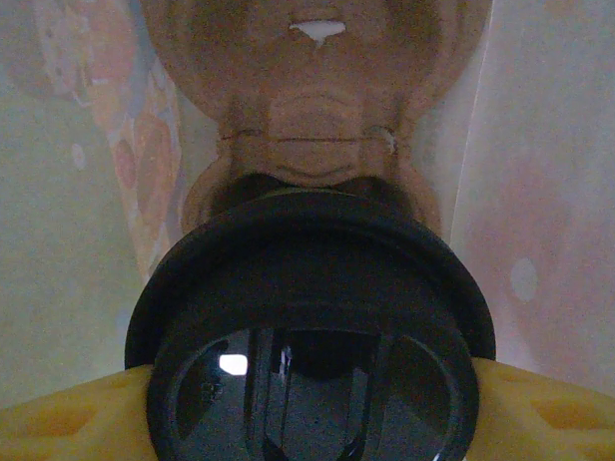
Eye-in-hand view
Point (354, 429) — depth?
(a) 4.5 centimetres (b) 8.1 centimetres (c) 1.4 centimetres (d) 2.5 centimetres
(b)
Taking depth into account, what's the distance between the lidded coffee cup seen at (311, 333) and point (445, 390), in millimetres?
30 millimetres
